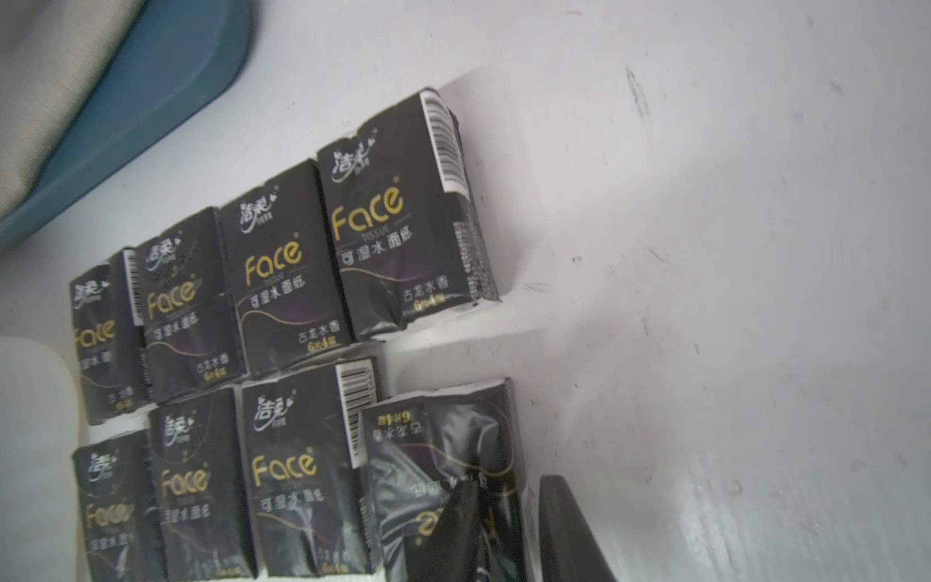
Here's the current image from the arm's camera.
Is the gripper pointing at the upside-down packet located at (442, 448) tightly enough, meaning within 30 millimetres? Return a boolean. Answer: True
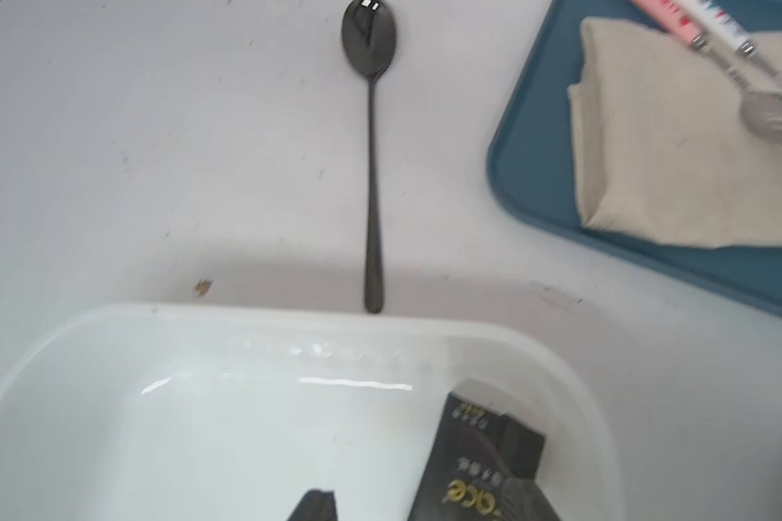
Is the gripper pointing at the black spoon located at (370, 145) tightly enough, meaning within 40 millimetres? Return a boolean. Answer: True
